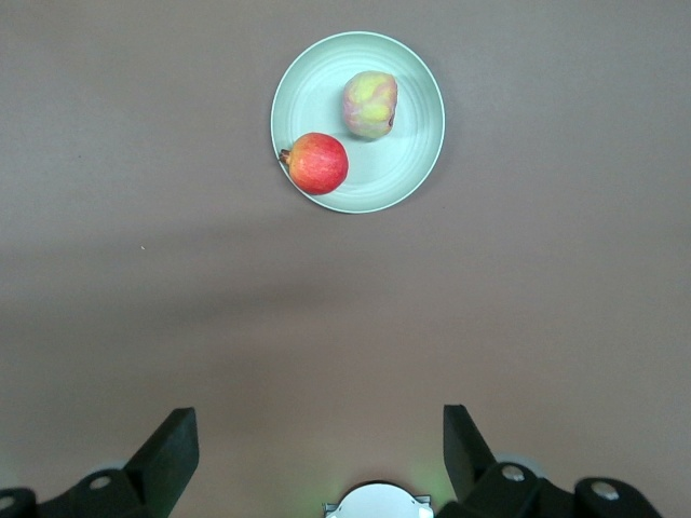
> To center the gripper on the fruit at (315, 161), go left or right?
left
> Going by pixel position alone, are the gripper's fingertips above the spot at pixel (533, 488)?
yes
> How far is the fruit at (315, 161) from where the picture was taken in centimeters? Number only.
50.3
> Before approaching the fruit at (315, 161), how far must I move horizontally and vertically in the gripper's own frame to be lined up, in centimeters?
left: 2.5 / up: 13.9
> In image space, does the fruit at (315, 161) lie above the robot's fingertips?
yes
